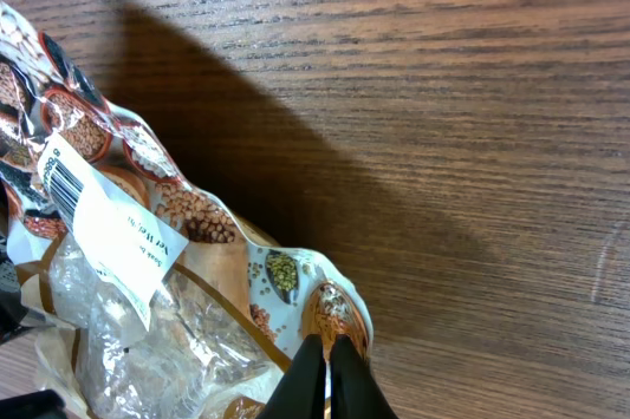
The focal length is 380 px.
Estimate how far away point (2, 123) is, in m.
0.107
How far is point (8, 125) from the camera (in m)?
0.107
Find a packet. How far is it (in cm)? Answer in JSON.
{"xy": [184, 305], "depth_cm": 11.2}
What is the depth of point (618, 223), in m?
0.087
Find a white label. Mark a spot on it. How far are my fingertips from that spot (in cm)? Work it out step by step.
Where the fingertips would meet: pixel (326, 352), depth ≈ 9.5 cm
White label: pixel (132, 247), depth ≈ 9.9 cm
Ahead = object depth - fingertip depth = 9.9 - 9.5 = 0.4 cm
Right of the fingertips ≈ -5.0 cm
Down from the fingertips ≈ -2.6 cm
Total distance = √(ahead² + right² + down²) = √(0.4² + (-5.0)² + (-2.6)²) = 5.6 cm
